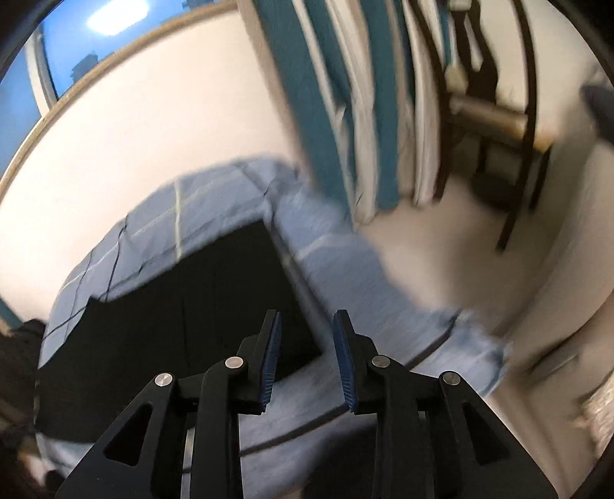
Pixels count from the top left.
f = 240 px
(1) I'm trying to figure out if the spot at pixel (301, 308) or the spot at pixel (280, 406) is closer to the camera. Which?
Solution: the spot at pixel (280, 406)
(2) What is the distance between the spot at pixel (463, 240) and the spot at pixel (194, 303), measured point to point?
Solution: 88.9cm
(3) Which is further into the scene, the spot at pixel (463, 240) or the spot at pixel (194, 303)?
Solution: the spot at pixel (463, 240)
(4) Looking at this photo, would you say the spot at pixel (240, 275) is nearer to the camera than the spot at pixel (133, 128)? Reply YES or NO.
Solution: YES
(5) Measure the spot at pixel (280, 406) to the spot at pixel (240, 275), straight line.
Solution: 12.7cm
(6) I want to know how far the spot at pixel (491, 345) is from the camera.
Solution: 17.9cm
